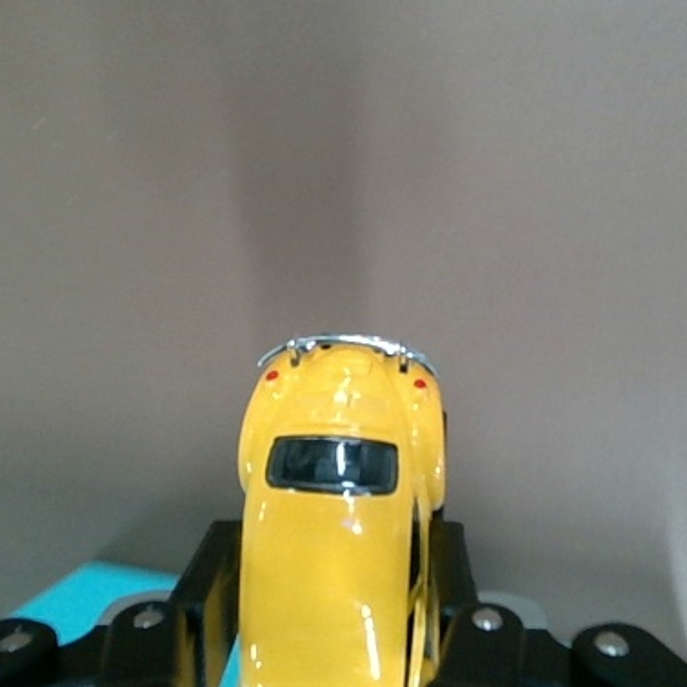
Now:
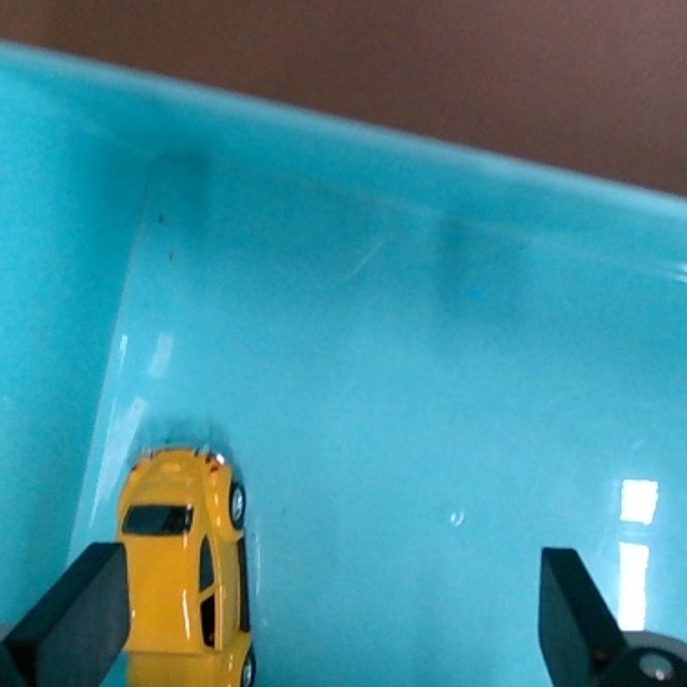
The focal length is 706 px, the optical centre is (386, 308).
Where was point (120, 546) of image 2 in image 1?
on the gripper
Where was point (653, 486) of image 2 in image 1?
out of view
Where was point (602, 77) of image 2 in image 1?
hidden
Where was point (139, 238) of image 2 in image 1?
hidden
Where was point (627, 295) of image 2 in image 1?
hidden
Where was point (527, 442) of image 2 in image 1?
out of view
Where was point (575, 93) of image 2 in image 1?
hidden
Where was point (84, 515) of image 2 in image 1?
out of view
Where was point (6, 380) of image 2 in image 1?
out of view
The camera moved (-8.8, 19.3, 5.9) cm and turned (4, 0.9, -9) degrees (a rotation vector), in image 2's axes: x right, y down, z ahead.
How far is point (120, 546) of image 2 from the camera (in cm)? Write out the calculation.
In image 1: it moves with the camera, so can't triangulate
Depth ~ 14.9 cm
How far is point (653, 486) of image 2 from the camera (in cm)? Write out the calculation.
In image 1: out of view, so can't triangulate
Depth ~ 25.6 cm
